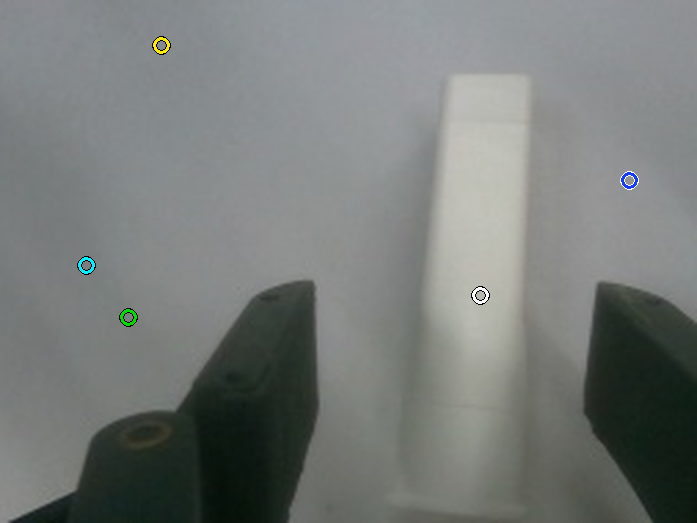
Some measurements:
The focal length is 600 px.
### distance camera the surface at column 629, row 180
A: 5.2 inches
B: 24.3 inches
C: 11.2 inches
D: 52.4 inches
A

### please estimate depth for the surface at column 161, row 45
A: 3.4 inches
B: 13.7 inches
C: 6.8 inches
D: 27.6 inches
C

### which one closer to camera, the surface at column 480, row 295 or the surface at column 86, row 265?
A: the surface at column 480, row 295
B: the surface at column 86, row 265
A

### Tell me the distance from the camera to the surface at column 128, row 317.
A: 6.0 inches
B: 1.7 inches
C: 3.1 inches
A

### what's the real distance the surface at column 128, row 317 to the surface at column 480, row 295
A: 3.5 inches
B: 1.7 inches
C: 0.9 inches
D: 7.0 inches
A

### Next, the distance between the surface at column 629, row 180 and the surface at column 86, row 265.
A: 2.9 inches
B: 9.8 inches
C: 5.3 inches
C

